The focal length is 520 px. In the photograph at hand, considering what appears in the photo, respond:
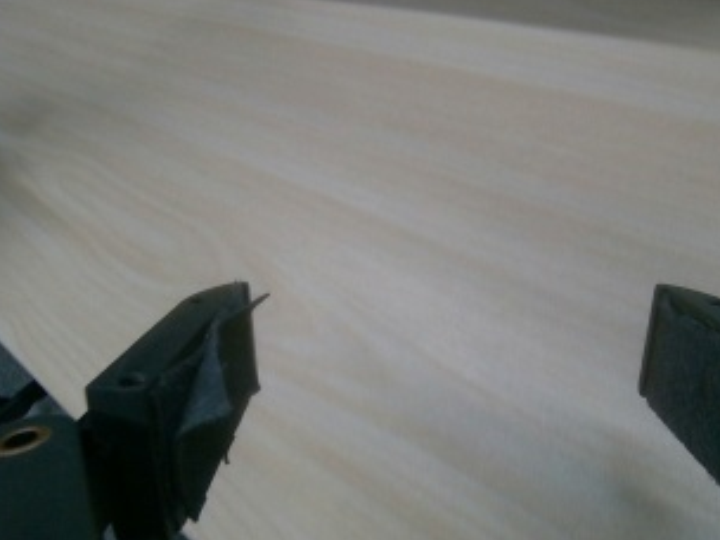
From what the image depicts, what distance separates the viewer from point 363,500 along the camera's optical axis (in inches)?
5.29

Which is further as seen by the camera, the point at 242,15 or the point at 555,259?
the point at 242,15

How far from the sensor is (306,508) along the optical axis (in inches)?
5.45

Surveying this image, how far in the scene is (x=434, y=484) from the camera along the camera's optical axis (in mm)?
131

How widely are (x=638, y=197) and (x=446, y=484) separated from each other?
0.103 m

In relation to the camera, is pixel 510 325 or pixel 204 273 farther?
pixel 204 273

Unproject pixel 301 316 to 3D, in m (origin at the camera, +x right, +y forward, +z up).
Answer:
(-0.019, 0.171, -0.015)

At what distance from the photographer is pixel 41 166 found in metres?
0.273

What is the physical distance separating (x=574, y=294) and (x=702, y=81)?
94 mm

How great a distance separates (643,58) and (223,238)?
171mm

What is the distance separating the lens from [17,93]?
0.328 meters

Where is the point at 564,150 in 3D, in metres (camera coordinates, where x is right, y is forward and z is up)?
(0.070, 0.171, 0.041)

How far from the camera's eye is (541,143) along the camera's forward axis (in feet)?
0.578

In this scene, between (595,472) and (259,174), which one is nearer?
(595,472)

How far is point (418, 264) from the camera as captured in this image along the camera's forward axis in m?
0.167

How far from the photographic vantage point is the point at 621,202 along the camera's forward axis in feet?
0.505

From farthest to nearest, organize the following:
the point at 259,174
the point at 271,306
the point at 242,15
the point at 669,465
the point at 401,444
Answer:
the point at 242,15, the point at 259,174, the point at 271,306, the point at 401,444, the point at 669,465

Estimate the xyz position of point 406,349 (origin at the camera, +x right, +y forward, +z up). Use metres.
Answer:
(0.014, 0.153, -0.024)

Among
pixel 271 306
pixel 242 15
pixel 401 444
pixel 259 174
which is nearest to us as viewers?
pixel 401 444

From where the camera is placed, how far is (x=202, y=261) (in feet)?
0.655

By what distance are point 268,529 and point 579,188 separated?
0.450 feet

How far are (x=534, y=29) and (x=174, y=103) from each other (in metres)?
0.175

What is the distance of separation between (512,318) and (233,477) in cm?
9.3
